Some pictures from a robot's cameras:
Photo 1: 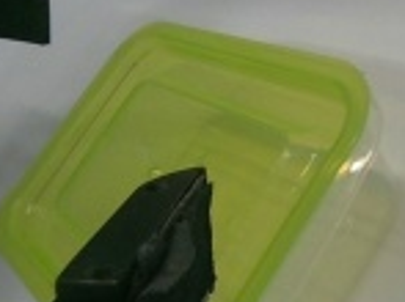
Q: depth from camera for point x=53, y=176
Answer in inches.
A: 10.2 in.
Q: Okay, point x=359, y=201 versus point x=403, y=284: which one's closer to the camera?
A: Point x=403, y=284.
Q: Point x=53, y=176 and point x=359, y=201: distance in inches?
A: 4.9 in.
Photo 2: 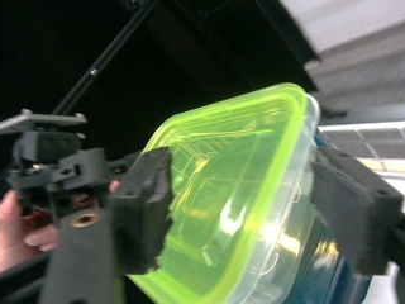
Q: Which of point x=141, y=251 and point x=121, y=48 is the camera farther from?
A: Point x=121, y=48.
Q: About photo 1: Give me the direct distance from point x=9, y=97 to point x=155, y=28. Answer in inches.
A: 9.3 in.
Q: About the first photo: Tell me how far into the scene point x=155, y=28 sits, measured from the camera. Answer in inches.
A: 10.2 in.
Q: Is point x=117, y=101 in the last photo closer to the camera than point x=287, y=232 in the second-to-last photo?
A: No.
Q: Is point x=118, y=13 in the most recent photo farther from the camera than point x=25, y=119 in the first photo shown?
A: Yes.
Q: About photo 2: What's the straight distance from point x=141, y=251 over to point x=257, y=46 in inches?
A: 53.2 in.
